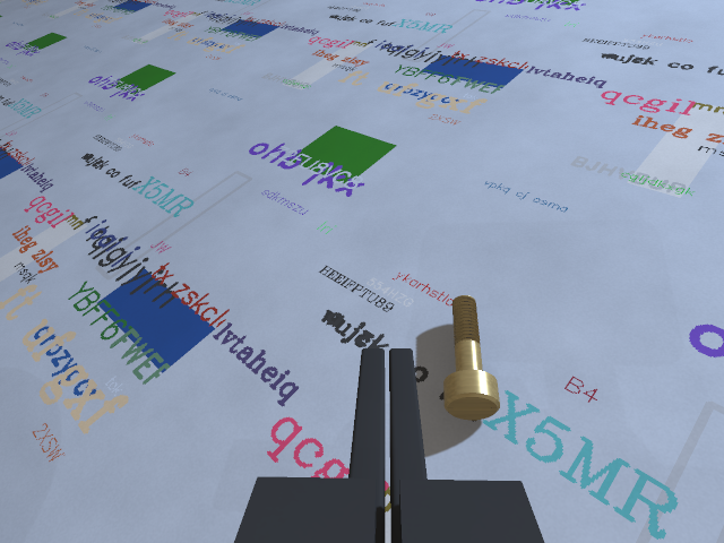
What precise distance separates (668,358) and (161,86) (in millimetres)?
361

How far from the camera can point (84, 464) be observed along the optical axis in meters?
0.151

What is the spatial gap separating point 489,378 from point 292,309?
0.261ft

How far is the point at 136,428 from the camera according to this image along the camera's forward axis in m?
0.157

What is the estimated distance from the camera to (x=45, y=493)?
147mm

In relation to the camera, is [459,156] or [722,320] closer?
[722,320]

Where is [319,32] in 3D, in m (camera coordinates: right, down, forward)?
(-0.033, -0.187, 0.373)

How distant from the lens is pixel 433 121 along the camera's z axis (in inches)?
9.97

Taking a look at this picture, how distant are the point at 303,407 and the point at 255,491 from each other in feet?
0.307

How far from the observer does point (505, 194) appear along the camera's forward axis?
203mm

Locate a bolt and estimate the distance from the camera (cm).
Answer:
(468, 381), 13.0 cm

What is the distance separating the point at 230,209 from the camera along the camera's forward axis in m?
0.232

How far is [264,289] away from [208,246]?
0.043 metres

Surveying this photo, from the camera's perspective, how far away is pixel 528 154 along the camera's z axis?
219mm

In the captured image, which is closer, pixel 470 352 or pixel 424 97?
pixel 470 352

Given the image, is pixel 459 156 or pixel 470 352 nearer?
pixel 470 352

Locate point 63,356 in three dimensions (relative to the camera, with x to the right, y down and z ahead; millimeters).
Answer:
(-115, 33, 185)

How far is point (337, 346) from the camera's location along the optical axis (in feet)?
0.540
